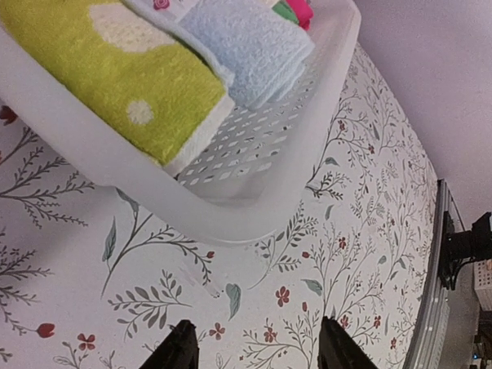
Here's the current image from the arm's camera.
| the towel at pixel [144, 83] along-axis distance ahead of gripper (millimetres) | 39 |
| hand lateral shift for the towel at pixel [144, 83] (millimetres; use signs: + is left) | +43 |
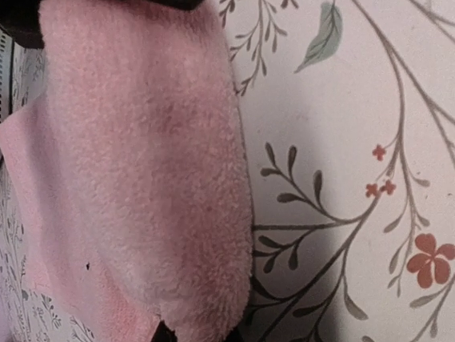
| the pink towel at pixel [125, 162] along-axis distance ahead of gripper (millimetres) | 10 |
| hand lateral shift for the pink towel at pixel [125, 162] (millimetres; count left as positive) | +21 |
